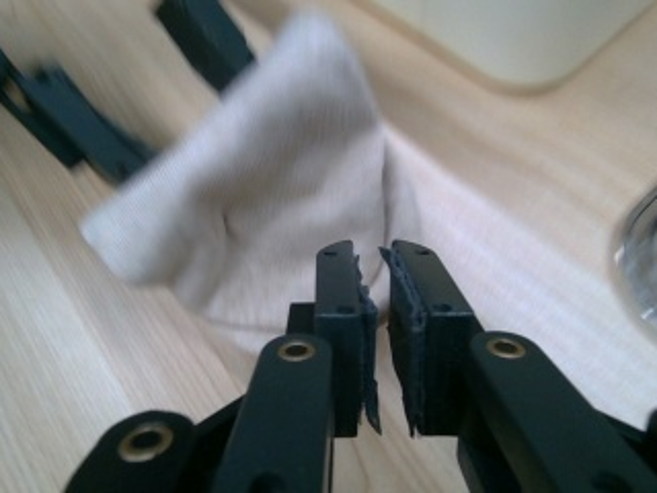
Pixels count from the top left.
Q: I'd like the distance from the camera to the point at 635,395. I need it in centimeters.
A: Close to 12.2 cm.
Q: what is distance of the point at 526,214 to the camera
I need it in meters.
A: Around 0.148 m.
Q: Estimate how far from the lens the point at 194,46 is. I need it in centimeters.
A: Its depth is about 12.9 cm.
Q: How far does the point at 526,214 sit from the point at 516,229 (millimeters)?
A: Roughly 7 mm.
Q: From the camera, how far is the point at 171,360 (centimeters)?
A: I'd estimate 13.7 cm.
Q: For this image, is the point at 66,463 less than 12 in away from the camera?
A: Yes.
